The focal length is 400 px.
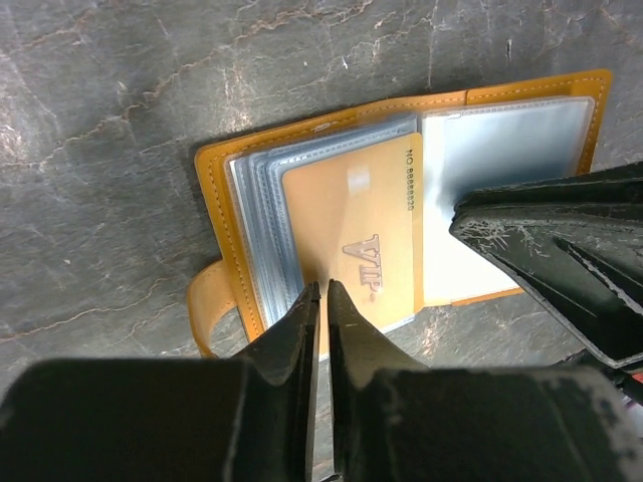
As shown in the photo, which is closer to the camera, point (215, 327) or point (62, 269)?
point (62, 269)

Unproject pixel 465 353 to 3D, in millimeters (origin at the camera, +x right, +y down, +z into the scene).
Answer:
(89, 72, 253)

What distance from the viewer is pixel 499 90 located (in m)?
0.149

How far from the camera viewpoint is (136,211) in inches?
4.81

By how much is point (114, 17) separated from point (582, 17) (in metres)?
0.188

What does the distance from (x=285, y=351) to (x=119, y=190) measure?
74 millimetres

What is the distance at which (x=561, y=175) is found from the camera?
165 mm

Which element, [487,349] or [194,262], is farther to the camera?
[487,349]

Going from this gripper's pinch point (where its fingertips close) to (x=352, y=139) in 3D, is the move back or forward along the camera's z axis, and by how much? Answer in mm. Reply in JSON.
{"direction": "back", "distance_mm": 19}

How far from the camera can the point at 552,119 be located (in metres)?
0.150

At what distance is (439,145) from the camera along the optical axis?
0.149 meters

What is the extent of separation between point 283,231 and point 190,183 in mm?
34

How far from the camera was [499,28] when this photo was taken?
0.155 meters

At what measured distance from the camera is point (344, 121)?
0.452 ft

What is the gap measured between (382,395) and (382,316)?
0.144 m

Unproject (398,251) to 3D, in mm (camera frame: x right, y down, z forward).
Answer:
(29, 4, 161)

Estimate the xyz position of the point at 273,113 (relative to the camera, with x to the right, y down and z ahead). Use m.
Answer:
(-0.018, -0.042, 0.129)

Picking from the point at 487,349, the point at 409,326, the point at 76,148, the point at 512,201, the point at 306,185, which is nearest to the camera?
the point at 76,148

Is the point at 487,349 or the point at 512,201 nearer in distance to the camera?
the point at 512,201

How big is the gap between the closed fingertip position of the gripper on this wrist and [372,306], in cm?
3.0

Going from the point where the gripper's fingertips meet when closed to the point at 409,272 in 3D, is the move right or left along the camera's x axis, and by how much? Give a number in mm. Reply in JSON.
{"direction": "right", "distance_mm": 37}

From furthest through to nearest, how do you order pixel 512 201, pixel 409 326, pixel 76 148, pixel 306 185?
pixel 409 326
pixel 512 201
pixel 306 185
pixel 76 148

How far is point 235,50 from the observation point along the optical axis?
11.5 centimetres

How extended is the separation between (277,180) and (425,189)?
6.3cm

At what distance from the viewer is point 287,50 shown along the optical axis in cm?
12.2

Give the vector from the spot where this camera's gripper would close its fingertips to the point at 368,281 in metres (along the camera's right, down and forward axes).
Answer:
(0.019, -0.003, 0.013)

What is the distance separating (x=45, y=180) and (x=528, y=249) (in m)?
0.158
